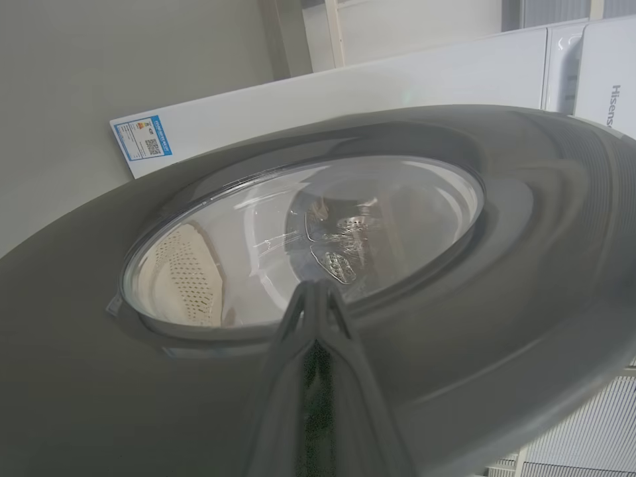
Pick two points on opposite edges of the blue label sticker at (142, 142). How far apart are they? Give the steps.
True size ≈ 6.9 cm
Edge pixels: (137, 119), (146, 158)
Apparent size = √((146 − 137)² + (158 − 119)²) = 40 px
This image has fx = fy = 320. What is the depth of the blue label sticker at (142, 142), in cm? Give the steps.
Distance from the camera = focal length × true size / apparent size = 320 × 6.9 / 40 = 55.2 cm
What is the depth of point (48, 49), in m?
0.463
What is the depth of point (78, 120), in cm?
50.7
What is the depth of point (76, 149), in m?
0.505
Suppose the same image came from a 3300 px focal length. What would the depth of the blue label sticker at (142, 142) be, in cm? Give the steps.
Distance from the camera = focal length × true size / apparent size = 3300 × 6.9 / 40 = 569.2 cm
